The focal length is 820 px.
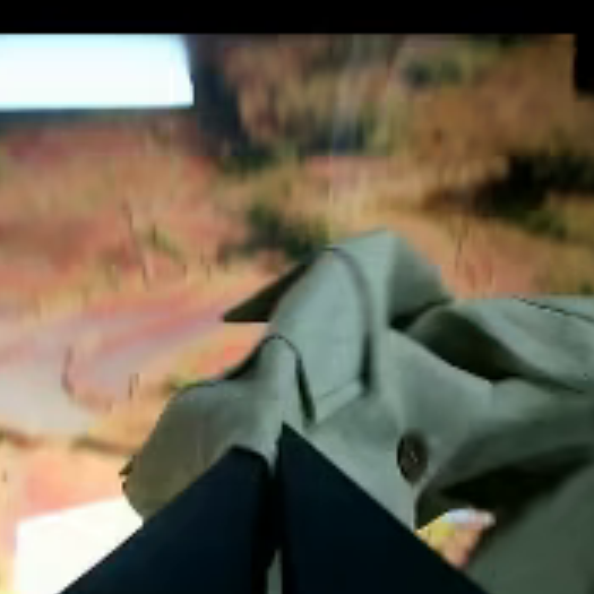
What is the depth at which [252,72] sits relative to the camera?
1037mm

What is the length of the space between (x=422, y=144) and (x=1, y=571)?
680mm

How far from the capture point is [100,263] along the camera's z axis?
0.786m

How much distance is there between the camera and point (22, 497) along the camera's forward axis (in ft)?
2.053

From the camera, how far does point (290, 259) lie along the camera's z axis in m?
0.856

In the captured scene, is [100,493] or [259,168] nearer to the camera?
[100,493]

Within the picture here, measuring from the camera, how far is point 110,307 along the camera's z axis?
0.757 m

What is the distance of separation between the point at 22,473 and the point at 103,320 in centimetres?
16.8

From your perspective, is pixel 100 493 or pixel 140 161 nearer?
pixel 100 493

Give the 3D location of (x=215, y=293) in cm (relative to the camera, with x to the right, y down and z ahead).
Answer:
(-8.0, -0.3, 80.0)

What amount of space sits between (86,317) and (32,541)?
218 mm

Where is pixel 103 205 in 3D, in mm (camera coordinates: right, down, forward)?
(-199, -94, 834)

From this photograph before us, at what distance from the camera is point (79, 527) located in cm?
61.8

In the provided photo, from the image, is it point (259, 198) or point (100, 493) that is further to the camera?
point (259, 198)

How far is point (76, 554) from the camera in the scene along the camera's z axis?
23.80 inches

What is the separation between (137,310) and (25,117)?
278 mm

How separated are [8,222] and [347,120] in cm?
44.1

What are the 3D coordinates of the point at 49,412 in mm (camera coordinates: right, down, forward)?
(-208, 97, 671)

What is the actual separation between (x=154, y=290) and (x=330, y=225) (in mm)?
223

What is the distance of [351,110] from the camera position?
1033mm

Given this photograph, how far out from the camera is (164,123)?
0.934 m
